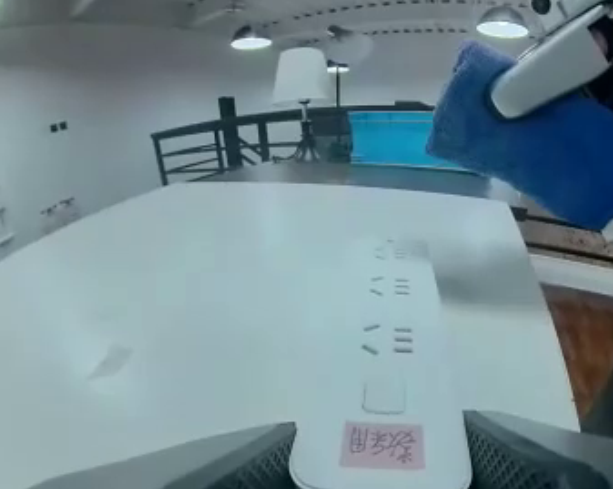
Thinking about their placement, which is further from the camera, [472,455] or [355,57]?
[355,57]

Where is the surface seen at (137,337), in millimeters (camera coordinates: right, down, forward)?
(-121, 61, 178)

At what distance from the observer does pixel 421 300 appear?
0.122 m

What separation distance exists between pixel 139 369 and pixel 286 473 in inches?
4.85

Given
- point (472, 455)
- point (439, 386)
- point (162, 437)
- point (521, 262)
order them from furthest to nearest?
point (521, 262), point (162, 437), point (439, 386), point (472, 455)

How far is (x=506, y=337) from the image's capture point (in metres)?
0.126

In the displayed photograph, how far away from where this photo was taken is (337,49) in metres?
0.735

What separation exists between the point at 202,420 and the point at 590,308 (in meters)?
1.754

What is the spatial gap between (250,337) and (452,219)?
10.98 inches

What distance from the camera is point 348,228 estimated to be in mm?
314

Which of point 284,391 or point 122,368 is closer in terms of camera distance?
point 284,391

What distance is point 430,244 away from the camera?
0.251 m

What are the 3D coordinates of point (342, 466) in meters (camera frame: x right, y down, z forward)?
(0.008, 0.065, 0.065)

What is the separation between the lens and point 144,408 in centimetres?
12.3

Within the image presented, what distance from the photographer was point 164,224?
1.386ft

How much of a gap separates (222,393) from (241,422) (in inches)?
0.84

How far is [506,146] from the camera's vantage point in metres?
0.128

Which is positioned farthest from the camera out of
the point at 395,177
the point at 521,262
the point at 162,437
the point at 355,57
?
the point at 355,57

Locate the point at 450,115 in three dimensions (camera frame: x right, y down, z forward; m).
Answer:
(0.079, -0.077, 0.139)

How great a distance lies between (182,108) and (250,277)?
4.279 metres

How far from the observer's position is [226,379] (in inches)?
5.38

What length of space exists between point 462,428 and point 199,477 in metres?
0.079

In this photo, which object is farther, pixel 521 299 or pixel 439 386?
pixel 521 299
